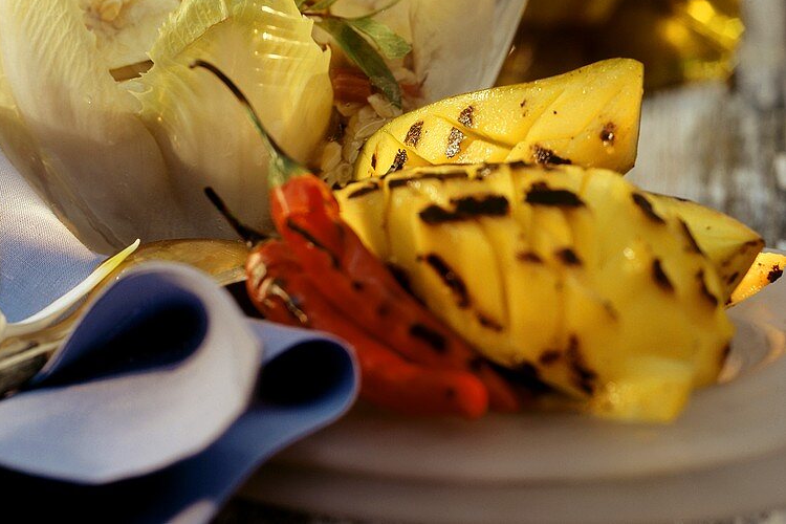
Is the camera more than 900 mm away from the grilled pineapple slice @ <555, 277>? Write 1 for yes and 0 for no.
0
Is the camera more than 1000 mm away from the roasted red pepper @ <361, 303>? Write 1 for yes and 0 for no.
0
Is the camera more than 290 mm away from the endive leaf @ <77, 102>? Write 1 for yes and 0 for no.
1
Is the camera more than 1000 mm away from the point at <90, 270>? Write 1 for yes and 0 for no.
0
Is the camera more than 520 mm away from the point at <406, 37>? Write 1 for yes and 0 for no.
1
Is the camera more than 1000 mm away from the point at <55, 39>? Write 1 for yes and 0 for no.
0
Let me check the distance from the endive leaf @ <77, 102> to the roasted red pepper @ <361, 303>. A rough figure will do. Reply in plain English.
Roughly 141 mm.
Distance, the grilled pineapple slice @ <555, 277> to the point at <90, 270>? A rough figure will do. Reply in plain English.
151 mm
